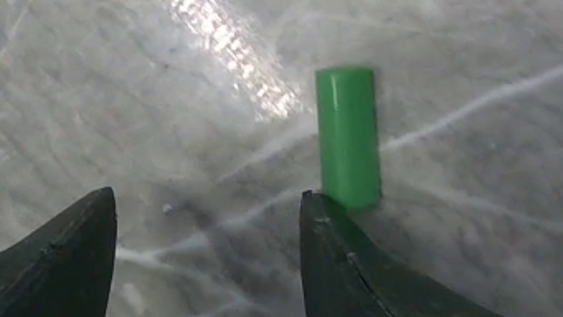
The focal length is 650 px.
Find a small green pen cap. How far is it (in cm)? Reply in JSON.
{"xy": [349, 137], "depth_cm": 14.4}
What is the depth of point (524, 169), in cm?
13.6
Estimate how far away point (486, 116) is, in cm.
13.7
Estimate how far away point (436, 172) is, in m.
0.14
